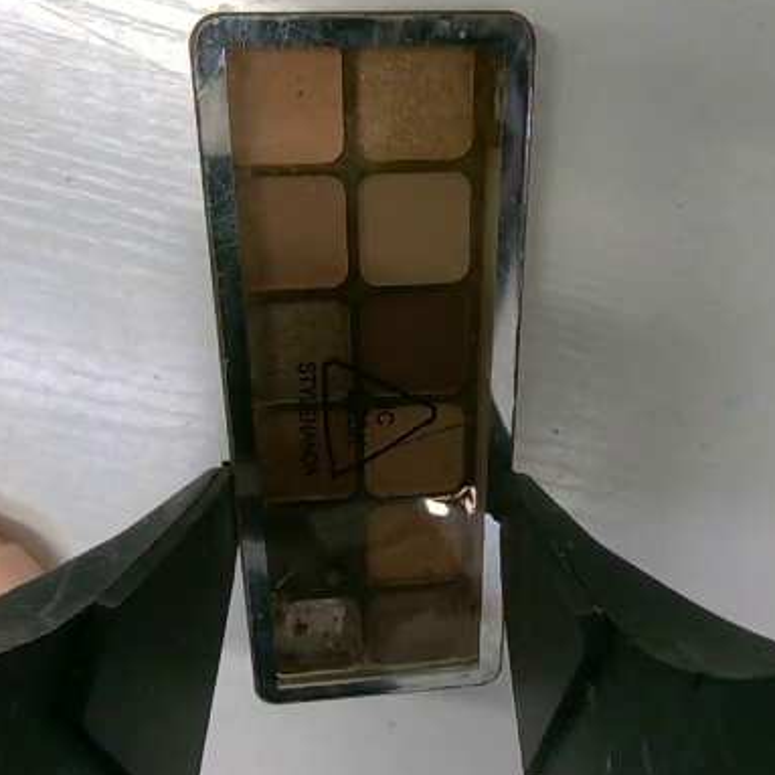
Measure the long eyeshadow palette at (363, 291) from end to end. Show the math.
Real size ≈ 13.1 cm
Edge pixels: (363, 15), (363, 693)
Apparent size = 693 - 15 = 678 px
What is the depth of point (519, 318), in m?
0.14
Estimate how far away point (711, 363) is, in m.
0.15
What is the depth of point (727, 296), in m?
0.15
